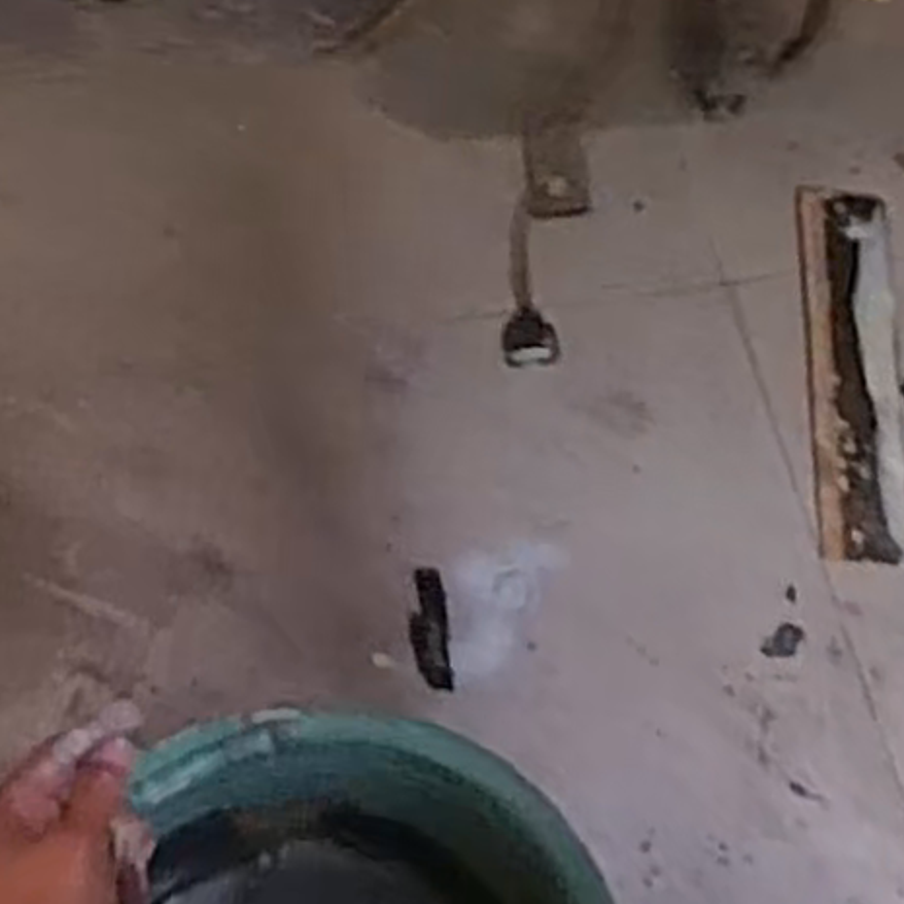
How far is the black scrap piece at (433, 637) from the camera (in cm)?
99.3
